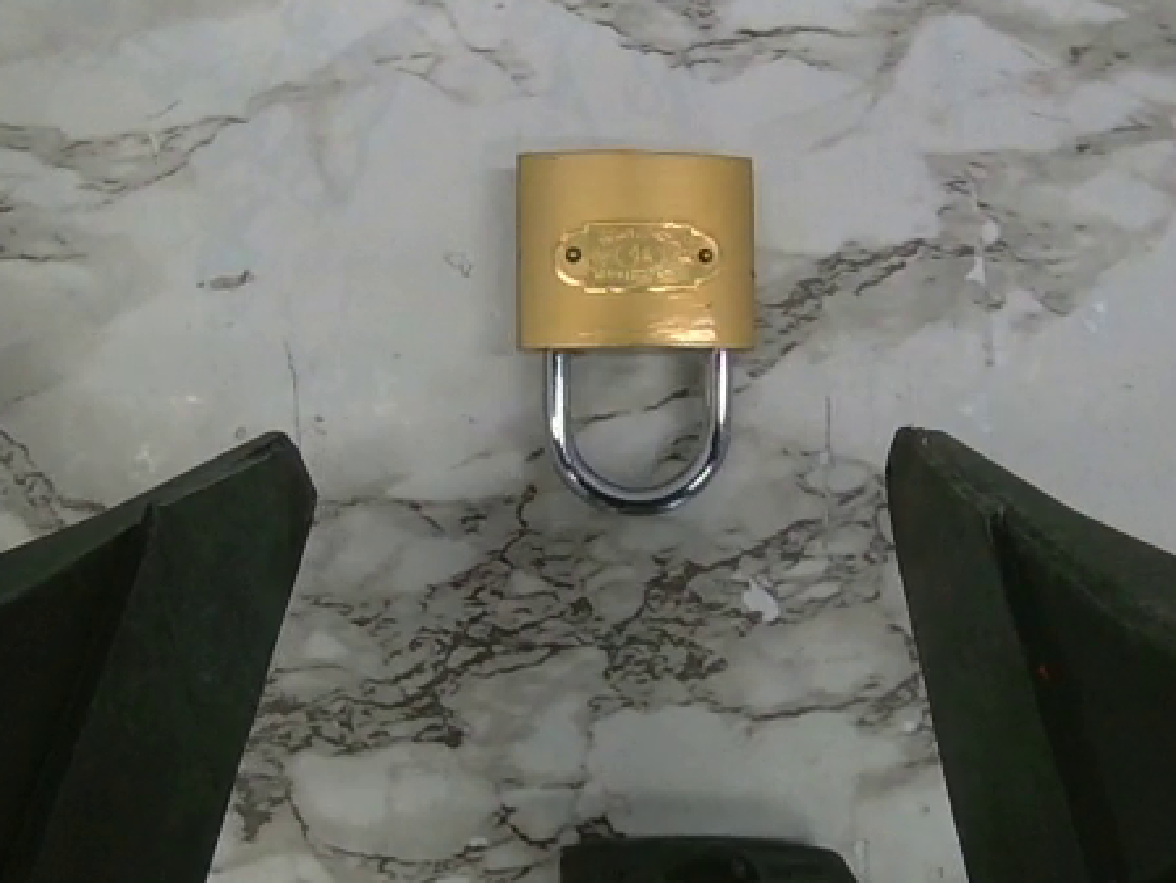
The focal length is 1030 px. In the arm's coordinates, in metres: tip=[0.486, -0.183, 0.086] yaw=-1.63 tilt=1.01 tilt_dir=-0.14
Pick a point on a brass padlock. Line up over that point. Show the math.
Brass padlock: pixel (637, 250)
Going straight down, the gripper lands at: (570, 455)
Error right in the picture ≈ 0.012 m
Error up in the picture ≈ 0.040 m
Picture right, in the arm's axes = (cos(yaw), sin(yaw)) = (cos(-1.63), sin(-1.63)) = (-0.059, -0.998)
Picture up, in the arm's axes = (-sin(yaw), cos(yaw)) = (0.998, -0.059)
Move = error right × picture right + error up × picture up = 0.012 × (-0.059, -0.998) + 0.040 × (0.998, -0.059) = (0.039, -0.014) m
New position = tip + move = (0.486, -0.183) + (0.039, -0.014) = (0.525, -0.197) m
Distance to move = √(0.039² + (-0.014)²) = 0.041 m
Already lined up (within 0.02 m)? 0.041 ≥ 0.02, so no
